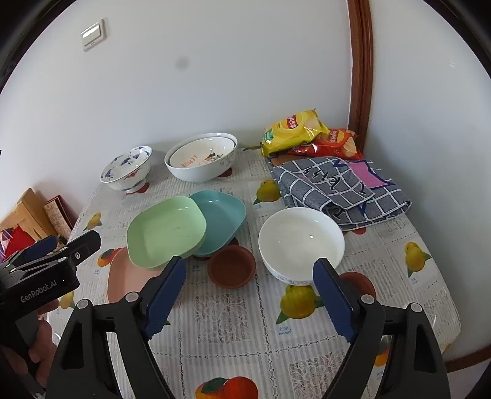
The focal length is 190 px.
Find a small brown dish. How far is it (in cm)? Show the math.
Position in the image: (230, 268)
Edge pixels: (211, 280), (252, 254)
Apparent span = sqrt((252 - 211)^2 + (280 - 254)^2) = 49 px
True span: about 7.2 cm
Depth = focal length * true span / apparent span = 190 * 7.2 / 49 = 27.9 cm
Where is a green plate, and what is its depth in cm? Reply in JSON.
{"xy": [171, 227], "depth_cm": 32.6}
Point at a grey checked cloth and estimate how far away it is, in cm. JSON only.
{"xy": [352, 191], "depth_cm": 35.3}
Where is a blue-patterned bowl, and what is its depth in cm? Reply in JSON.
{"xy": [132, 176], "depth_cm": 41.9}
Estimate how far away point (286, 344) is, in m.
0.203
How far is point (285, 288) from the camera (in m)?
0.264
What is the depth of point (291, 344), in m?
0.202
